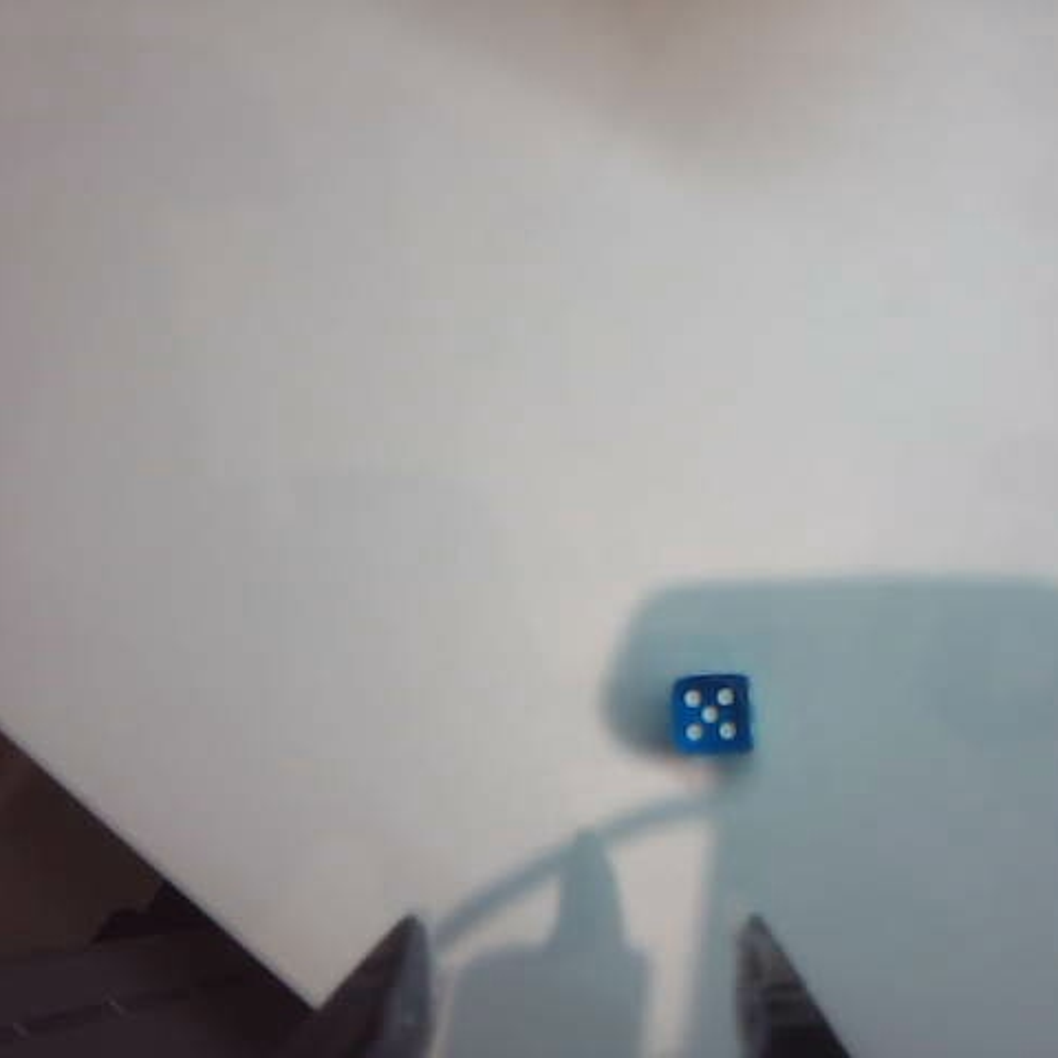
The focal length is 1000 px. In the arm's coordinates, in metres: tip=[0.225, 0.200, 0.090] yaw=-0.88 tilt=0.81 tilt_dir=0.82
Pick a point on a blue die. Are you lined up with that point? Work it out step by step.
Blue die: pixel (713, 721)
Spot straight below the gripper: (673, 865)
Error right in the image ≈ 0.007 m
Error up in the image ≈ 0.021 m
Image right, in the arm's axes = (cos(yaw), sin(yaw)) = (cos(-0.88), sin(-0.88)) = (0.637, -0.771)
Image up, in the arm's axes = (-sin(yaw), cos(yaw)) = (0.771, 0.637)
Move = error right × image right + error up × image up = 0.007 × (0.637, -0.771) + 0.021 × (0.771, 0.637) = (0.021, 0.008) m
Goal = tip + move = (0.225, 0.200) + (0.021, 0.008) = (0.246, 0.208) m
Length of the move = √(0.021² + 0.008²) = 0.022 m
Lined up (within 0.02 m)? 0.022 ≥ 0.02, so no
